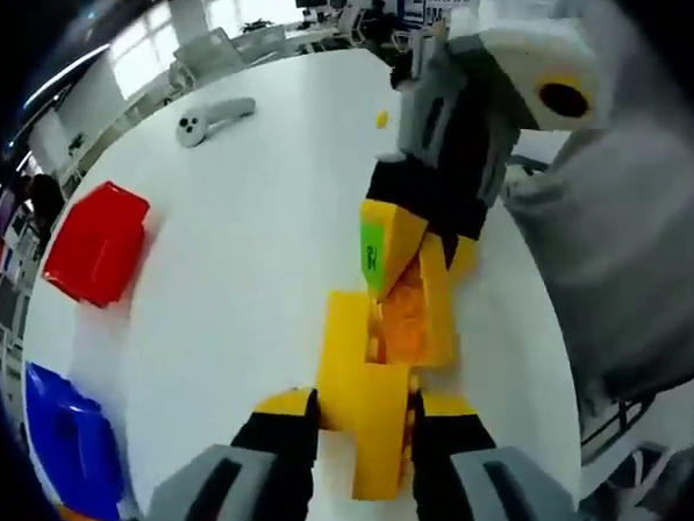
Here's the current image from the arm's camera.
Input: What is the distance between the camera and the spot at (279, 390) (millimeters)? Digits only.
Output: 122
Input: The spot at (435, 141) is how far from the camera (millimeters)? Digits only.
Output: 90
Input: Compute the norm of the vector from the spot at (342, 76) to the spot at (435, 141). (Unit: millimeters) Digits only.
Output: 425
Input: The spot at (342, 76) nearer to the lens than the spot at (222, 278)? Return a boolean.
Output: False
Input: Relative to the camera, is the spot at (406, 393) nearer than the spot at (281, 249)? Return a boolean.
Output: True
